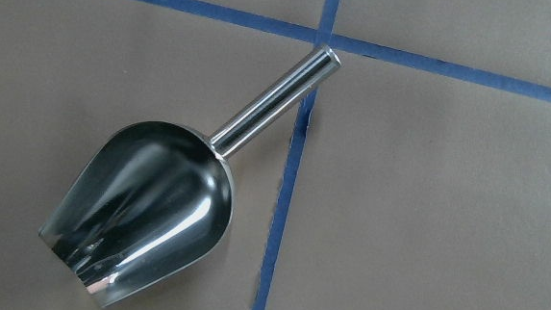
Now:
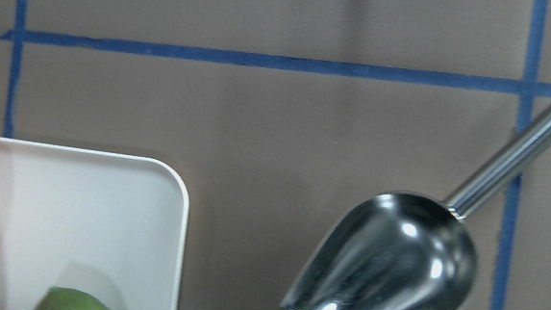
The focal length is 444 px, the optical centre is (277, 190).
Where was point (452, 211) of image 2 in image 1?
[212, 146]
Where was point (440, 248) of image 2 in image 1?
[209, 186]
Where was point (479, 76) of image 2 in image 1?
[276, 20]
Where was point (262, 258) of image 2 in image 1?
[38, 184]
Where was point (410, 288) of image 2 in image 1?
[178, 221]
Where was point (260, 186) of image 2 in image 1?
[42, 106]
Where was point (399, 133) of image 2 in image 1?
[192, 68]
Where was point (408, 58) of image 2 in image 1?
out of view
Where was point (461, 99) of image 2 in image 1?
[256, 41]
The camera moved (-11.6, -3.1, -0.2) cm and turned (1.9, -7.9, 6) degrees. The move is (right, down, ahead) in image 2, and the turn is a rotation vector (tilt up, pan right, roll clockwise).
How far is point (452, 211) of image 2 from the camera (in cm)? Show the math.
Match in image 1: (212, 146)
Lens distortion: small
Without the rotation = (212, 146) rotated by (-1.9, 7.9, -6) degrees = (270, 165)
Disparity in x = 270 − 452 = -182 px
Pixels from centre = 270 − 277 = -7 px
Depth = (focal length × move right − pixels from centre × move ahead) ÷ disparity = (444 × (-11.6) − (-7) × (-0.2)) ÷ (-182) = (-5150.4 − 1.4) ÷ (-182) = -5151.8 ÷ (-182) = 28.3 cm
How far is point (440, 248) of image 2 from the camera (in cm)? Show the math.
Match in image 1: (209, 186)
Lens distortion: small
Without the rotation = (209, 186) rotated by (-1.9, 7.9, -6) degrees = (271, 205)
Disparity in x = 271 − 440 = -169 px
Pixels from centre = 271 − 277 = -6 px
Depth = (focal length × move right − pixels from centre × move ahead) ÷ disparity = (444 × (-11.6) − (-6) × (-0.2)) ÷ (-169) = (-5150.4 − 1.2) ÷ (-169) = -5151.6 ÷ (-169) = 30.5 cm
